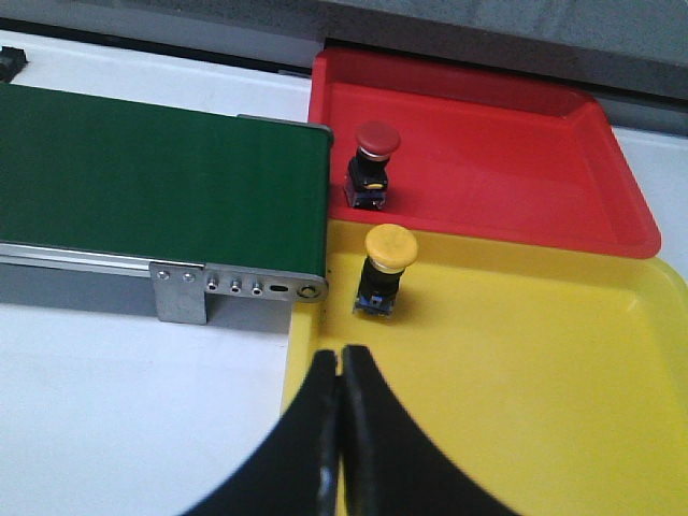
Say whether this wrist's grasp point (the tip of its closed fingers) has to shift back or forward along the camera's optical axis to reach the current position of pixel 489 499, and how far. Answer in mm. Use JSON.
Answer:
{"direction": "back", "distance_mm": 52}

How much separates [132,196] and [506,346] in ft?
0.975

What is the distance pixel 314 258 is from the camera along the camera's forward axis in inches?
13.90

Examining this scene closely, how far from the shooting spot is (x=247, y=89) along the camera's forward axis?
570mm

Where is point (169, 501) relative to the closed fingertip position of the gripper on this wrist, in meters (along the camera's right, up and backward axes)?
(-0.103, -0.117, -0.194)

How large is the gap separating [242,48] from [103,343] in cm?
35.7

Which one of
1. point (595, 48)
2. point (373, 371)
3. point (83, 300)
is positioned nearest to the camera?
point (373, 371)

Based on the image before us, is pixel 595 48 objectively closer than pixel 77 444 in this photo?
No

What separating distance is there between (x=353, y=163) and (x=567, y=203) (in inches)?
8.99

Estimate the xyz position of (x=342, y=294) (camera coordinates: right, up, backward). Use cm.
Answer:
(0.1, -3.9, -42.3)

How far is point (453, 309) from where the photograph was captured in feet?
1.408

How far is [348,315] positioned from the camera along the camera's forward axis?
411mm

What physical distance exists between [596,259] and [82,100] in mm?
433

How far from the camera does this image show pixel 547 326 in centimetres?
43.2

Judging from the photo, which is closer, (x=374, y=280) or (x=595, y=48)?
(x=374, y=280)

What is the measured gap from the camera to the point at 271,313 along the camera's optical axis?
403 millimetres

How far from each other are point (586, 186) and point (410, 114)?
199mm

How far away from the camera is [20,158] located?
364mm

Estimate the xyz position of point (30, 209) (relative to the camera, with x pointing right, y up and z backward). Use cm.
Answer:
(-19.7, 2.3, -34.0)

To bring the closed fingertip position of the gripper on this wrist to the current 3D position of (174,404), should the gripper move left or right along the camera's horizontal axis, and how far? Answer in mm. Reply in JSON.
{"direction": "left", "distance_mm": 111}

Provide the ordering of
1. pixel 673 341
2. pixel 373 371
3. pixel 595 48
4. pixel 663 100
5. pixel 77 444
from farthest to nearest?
1. pixel 663 100
2. pixel 595 48
3. pixel 673 341
4. pixel 77 444
5. pixel 373 371

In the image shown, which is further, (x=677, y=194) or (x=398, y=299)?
(x=677, y=194)

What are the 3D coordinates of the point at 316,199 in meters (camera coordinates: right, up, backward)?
(-0.018, 0.034, -0.388)

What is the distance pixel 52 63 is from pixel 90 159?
0.242 m

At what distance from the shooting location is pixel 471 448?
14.09 inches

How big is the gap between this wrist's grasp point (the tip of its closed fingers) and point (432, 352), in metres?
0.297

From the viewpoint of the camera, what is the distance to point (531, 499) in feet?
1.124
